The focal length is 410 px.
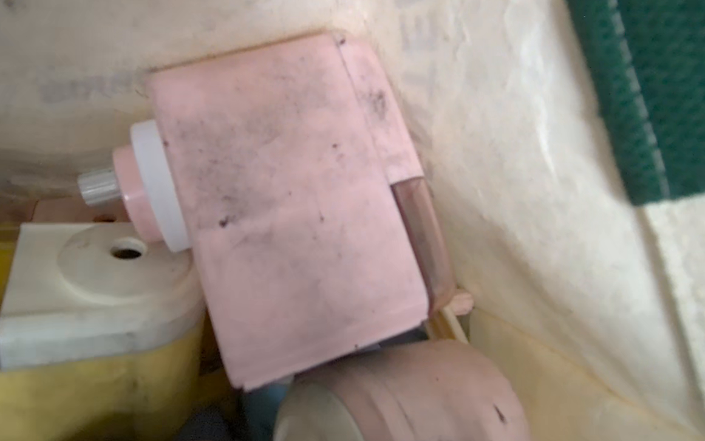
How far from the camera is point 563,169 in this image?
0.318 ft

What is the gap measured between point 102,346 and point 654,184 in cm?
13.1

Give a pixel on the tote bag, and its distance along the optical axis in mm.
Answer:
(585, 239), 100 mm

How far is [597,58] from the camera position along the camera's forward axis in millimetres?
81

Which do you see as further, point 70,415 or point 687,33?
point 70,415

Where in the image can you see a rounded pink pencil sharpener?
[439, 414]

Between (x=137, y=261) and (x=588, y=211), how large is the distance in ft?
0.390

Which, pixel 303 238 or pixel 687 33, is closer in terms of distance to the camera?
pixel 687 33

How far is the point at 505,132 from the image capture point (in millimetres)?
106

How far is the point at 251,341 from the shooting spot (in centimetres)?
9.0

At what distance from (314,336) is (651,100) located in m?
0.078

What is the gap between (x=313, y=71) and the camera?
0.365ft

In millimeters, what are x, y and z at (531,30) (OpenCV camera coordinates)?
(37, -36, 90)

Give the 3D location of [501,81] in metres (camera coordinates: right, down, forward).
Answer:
(0.034, -0.030, 0.100)

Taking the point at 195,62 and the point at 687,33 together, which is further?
the point at 195,62

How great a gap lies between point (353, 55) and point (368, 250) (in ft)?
0.166

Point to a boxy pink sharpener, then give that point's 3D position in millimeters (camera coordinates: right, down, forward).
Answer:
[294,214], at (-15, -1, 100)

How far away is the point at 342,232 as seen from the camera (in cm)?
10.2

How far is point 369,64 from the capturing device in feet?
0.382

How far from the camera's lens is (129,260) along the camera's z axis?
0.115 meters
